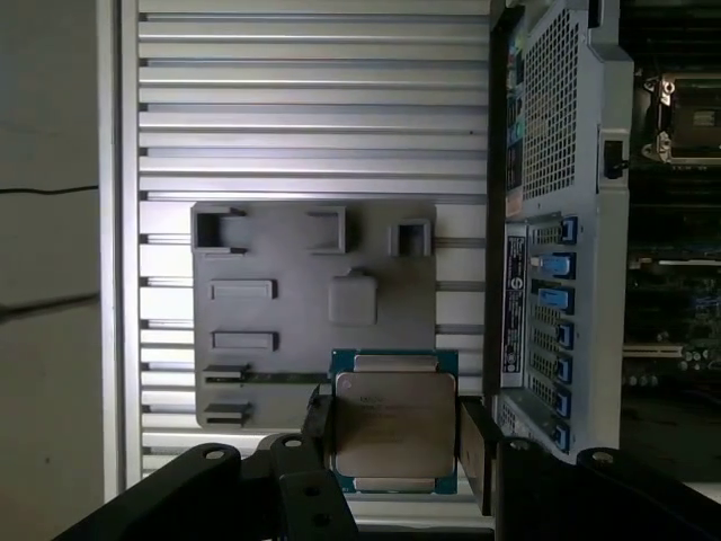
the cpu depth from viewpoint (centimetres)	15.7
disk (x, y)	No disk in view
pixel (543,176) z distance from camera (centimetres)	30.0
